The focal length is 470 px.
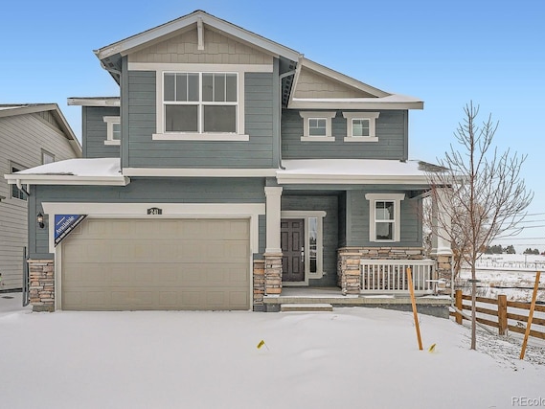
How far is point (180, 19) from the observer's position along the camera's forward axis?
33.5 ft

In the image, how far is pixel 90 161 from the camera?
12257mm

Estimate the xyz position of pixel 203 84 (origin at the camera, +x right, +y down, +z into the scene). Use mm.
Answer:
(-1561, -2708, 10558)

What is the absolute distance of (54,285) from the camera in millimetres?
10614

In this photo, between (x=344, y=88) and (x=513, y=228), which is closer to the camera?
(x=513, y=228)

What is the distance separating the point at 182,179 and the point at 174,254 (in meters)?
1.75

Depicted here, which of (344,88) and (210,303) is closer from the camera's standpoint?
(210,303)

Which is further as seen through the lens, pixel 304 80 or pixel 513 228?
pixel 304 80

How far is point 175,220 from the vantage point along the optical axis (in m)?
11.0

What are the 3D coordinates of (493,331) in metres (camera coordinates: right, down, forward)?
(4.75, 2.74, 10.11)

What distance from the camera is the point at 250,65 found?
34.7 feet

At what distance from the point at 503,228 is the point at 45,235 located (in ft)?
32.0

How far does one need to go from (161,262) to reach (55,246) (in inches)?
95.8

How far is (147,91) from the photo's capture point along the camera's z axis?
10.4 m

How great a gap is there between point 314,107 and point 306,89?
178 cm

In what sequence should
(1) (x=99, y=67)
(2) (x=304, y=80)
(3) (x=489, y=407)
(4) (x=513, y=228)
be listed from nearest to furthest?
1. (3) (x=489, y=407)
2. (4) (x=513, y=228)
3. (1) (x=99, y=67)
4. (2) (x=304, y=80)

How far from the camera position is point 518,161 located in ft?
25.0

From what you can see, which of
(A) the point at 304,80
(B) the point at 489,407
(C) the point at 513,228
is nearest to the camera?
(B) the point at 489,407

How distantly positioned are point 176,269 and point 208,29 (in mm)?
5537

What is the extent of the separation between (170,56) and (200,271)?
4.96 meters

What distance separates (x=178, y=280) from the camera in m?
10.9

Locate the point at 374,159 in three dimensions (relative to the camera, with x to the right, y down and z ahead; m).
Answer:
(2.86, -1.25, 13.08)

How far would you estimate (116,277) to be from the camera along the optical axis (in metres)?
10.8
